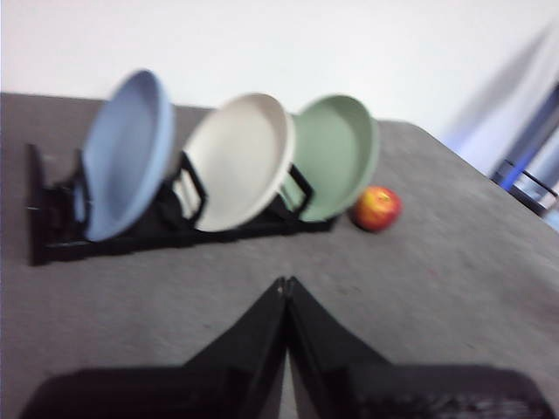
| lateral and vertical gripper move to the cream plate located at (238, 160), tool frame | 6.4 cm to the left and 5.3 cm down. |
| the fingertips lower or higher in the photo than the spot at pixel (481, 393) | Higher. |
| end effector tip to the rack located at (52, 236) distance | 39.1 cm. |
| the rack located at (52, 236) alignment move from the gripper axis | 25.2 cm to the left and 10.6 cm down. |
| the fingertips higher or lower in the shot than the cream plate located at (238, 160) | Lower. |
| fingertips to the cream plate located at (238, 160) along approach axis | 41.4 cm. |
